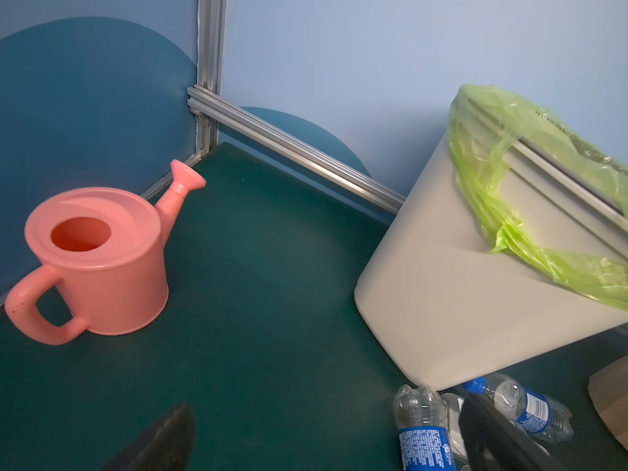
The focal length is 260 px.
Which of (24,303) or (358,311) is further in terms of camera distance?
(358,311)

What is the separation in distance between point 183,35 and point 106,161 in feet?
0.718

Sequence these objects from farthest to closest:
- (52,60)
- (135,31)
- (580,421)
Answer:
(580,421)
(135,31)
(52,60)

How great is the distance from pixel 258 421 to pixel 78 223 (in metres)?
0.248

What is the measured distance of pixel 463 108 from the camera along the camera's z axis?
227mm

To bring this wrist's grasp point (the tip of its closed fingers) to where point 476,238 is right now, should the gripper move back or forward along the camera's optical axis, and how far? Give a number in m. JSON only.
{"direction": "forward", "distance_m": 0.149}

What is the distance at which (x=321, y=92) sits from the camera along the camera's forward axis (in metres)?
0.492

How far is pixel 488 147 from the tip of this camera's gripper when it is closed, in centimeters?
21.5

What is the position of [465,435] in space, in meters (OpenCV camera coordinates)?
(0.051, 0.062, 0.081)

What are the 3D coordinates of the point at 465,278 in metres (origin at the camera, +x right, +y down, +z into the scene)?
(0.152, 0.041, 0.256)

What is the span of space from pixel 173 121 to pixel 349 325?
0.447 meters

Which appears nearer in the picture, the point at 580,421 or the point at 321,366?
the point at 321,366

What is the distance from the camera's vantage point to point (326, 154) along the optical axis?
1.744ft

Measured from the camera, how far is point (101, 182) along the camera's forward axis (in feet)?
1.270

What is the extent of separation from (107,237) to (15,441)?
17.1cm

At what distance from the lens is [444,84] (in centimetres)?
43.3

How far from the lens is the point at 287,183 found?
1.897 ft

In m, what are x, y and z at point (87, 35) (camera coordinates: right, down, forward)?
(-0.241, -0.199, 0.312)

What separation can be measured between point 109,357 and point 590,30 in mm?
682

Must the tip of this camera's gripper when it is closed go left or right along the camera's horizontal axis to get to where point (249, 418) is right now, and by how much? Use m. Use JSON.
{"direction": "left", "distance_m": 0.073}

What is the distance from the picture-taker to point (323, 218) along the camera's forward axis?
21.39 inches

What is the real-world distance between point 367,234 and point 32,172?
496mm

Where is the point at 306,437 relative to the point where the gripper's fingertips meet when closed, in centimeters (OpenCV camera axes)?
(-1.0, 15.3, 19.2)

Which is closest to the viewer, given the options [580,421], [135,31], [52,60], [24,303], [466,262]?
[24,303]

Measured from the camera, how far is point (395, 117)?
0.479 metres

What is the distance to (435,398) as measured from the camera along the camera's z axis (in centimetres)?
31.0

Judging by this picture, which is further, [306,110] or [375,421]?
[306,110]
